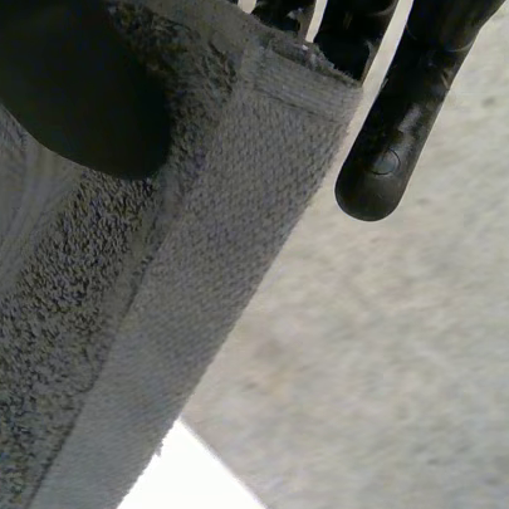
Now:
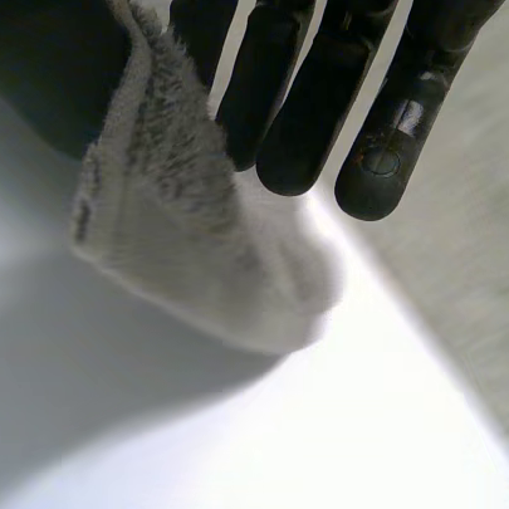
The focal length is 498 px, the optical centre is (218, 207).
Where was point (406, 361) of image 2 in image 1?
[179, 469]
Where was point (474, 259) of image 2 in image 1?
[224, 365]
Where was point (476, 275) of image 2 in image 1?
[228, 378]
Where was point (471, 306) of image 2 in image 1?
[229, 404]
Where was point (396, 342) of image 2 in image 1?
[169, 454]
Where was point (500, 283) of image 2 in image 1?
[246, 380]
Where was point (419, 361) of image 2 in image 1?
[192, 465]
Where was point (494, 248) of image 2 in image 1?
[236, 353]
